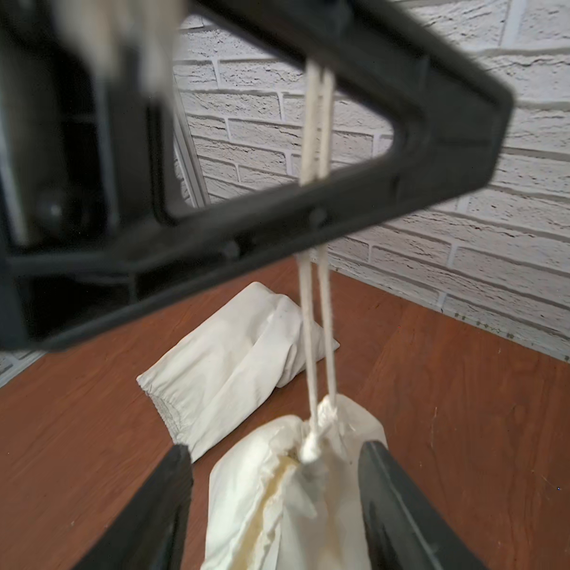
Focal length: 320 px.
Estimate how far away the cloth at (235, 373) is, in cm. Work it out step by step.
Real size: about 14.5 cm
Edges: (196, 328), (261, 403)
Size in the image = sqrt((261 - 196)^2 + (403 - 328)^2) = 99 px
Distance from the camera = focal length * real size / size in the image = 320 * 14.5 / 99 = 46.9 cm
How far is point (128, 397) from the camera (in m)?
0.517
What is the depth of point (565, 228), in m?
0.395
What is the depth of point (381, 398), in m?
0.454
